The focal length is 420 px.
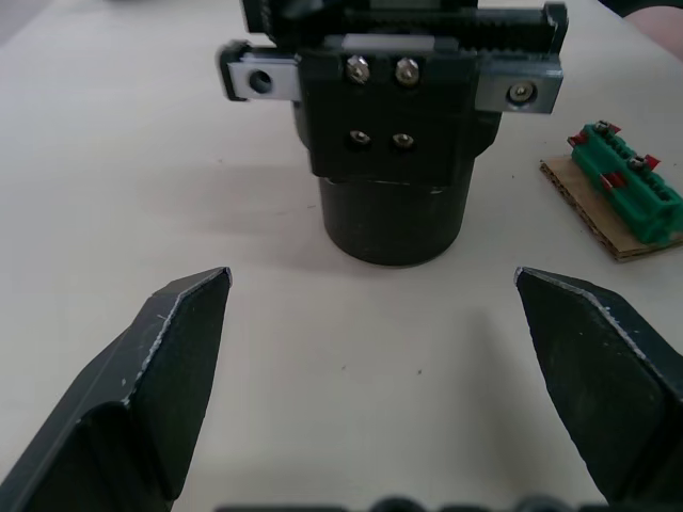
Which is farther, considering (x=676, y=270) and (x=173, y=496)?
(x=676, y=270)

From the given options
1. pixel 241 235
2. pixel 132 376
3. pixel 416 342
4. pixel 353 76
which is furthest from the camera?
pixel 241 235

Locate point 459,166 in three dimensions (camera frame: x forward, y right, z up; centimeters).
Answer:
(9.5, 2.7, 2.0)

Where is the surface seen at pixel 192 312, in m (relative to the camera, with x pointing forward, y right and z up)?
(0.076, -0.026, -0.010)

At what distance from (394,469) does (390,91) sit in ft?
0.261

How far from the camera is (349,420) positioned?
3.90 inches

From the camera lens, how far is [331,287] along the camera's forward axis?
0.417 feet

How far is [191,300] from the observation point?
0.249 ft

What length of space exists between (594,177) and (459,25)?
79mm

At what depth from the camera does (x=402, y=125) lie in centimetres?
8.7

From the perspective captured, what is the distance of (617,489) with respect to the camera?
0.214ft

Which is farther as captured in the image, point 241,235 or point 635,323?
point 241,235

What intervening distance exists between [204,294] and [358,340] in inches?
1.86

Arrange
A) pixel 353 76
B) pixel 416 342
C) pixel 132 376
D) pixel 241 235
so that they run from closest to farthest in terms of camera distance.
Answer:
pixel 132 376 → pixel 353 76 → pixel 416 342 → pixel 241 235

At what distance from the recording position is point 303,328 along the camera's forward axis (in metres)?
0.117

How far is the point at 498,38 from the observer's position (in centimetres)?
9.8

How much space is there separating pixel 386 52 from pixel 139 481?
8.4 cm

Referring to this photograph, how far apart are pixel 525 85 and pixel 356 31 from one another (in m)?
0.042

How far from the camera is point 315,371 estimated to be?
10.8cm

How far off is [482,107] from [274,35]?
48 millimetres

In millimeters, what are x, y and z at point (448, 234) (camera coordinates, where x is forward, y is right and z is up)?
(127, 33, 6)

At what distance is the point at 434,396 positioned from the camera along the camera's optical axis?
0.102m

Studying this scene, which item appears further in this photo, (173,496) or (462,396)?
(462,396)
